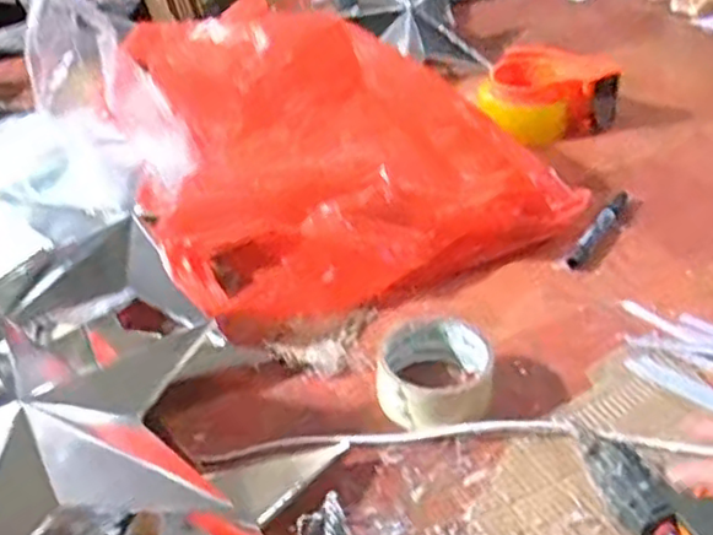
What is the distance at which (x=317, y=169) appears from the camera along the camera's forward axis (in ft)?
2.349

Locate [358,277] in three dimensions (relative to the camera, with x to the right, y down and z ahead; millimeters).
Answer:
(2, 9, 675)

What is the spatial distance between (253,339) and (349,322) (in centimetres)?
8.3

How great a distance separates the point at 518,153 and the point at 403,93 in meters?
0.129

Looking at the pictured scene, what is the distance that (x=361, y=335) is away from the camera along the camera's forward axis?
66.9 centimetres

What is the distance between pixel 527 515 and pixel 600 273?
301 millimetres

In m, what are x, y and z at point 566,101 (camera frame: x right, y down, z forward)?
(0.246, -0.195, 0.952)

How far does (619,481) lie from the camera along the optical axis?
0.498 meters

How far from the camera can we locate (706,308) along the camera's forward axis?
2.255 feet

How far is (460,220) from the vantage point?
2.370ft

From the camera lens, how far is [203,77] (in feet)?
2.568

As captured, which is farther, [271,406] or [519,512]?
[271,406]

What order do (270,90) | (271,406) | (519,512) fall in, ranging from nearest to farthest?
(519,512), (271,406), (270,90)

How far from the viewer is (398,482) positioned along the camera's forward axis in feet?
1.785

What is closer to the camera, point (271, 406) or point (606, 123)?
point (271, 406)

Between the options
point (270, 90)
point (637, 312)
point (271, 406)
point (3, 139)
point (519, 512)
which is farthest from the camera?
point (3, 139)

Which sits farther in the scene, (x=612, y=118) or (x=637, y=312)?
(x=612, y=118)

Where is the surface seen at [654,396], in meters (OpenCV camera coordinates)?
(0.219, 0.095, 0.587)

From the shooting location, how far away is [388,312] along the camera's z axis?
0.700m

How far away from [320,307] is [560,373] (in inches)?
8.05

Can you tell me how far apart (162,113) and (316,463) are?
446 mm

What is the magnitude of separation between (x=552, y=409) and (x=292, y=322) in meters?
0.226

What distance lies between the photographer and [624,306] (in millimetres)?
686
